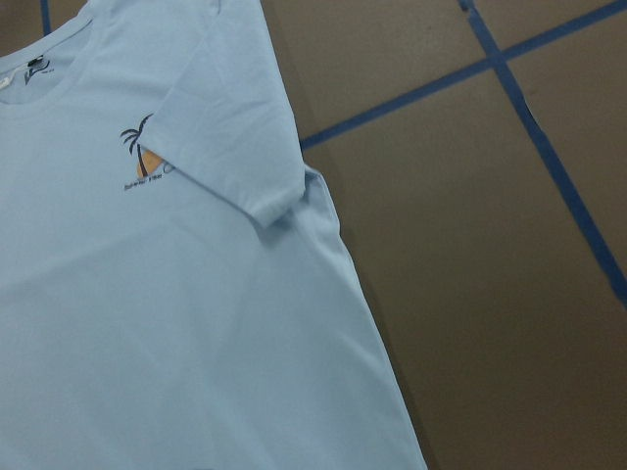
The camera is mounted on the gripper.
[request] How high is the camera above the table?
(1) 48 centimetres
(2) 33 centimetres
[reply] 2
